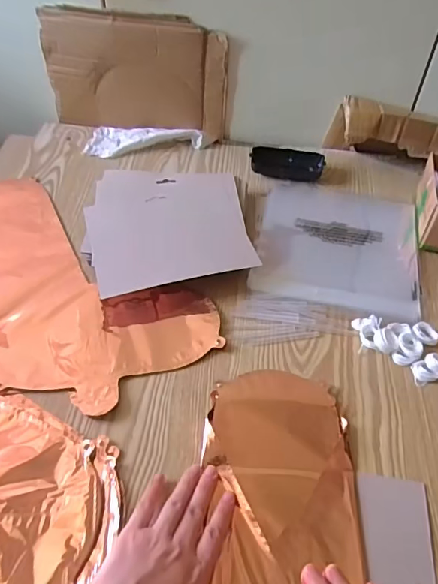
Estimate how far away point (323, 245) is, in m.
0.608
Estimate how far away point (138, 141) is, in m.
0.744
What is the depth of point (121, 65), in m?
0.714
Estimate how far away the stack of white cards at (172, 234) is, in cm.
62.0
